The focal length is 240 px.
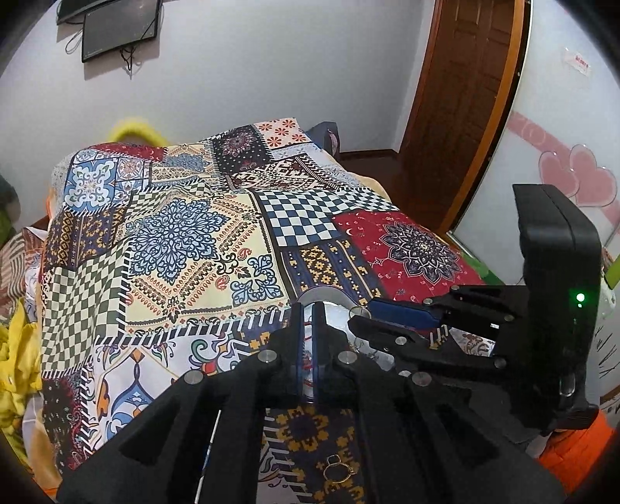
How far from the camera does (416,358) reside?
0.103 metres

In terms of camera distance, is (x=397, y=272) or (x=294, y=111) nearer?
(x=397, y=272)

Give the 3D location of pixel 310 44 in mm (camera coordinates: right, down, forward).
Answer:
(1, -1196, 1006)

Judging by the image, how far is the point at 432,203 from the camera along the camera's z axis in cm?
162.0

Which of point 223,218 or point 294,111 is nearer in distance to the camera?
point 223,218

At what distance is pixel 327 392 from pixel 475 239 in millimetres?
1297

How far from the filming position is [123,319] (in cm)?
16.7

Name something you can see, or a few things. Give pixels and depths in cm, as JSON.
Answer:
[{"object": "wooden door", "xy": [461, 97], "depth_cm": 121.0}]

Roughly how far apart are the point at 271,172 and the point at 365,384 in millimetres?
535

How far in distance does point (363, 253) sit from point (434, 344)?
130 millimetres

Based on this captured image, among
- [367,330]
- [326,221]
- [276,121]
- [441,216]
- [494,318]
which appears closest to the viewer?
[494,318]

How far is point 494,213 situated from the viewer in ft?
2.927

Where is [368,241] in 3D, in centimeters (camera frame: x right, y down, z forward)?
(7.1, -1.0, 28.8)

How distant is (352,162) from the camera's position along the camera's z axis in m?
1.841

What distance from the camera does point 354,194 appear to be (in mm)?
421

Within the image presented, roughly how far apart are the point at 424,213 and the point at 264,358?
5.423 ft

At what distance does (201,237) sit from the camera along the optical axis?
248 mm

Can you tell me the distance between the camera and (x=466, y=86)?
3.702 feet
